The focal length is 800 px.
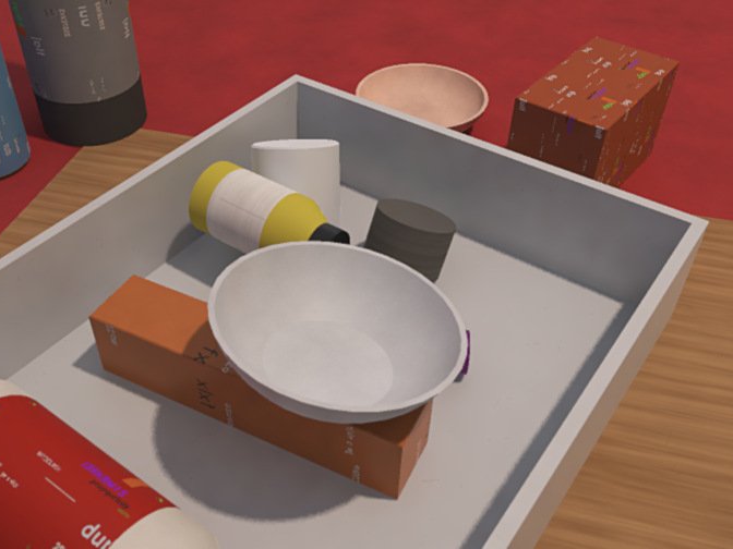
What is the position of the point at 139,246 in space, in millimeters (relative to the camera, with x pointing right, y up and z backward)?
(-146, 18, -505)

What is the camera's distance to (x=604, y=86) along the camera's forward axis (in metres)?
0.57

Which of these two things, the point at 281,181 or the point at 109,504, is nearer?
the point at 109,504

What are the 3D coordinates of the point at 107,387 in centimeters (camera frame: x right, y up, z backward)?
(-14.9, -6.5, -45.1)

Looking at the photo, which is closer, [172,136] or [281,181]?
[281,181]

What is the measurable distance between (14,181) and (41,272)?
0.657 feet

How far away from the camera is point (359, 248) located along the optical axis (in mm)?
431

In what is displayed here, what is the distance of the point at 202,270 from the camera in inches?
20.84

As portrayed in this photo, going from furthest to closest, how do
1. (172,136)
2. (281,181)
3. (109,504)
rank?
(172,136)
(281,181)
(109,504)

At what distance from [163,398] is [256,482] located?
0.261 ft

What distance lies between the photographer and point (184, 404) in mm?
442

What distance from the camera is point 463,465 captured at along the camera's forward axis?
42.1 centimetres

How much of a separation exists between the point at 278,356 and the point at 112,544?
0.415ft

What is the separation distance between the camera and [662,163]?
0.65m

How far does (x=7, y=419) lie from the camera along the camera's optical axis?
336mm

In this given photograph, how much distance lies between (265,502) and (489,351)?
0.17 m

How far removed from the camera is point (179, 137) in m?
0.66

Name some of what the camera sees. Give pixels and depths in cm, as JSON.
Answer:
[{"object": "cylinder", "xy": [411, 235], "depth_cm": 48.8}, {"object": "box", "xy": [595, 111], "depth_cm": 54.3}, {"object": "bowl", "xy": [428, 94], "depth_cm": 70.8}]
